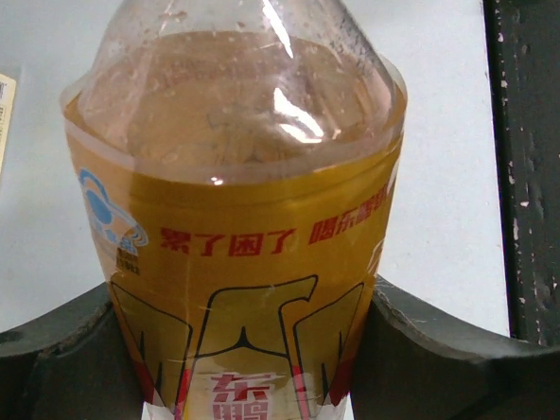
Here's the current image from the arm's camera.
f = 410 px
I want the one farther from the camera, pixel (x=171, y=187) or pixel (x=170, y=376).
pixel (x=170, y=376)
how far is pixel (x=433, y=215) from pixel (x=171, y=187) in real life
approx. 10.3 in
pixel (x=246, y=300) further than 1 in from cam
yep
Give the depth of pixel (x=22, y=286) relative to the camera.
approx. 14.7 in
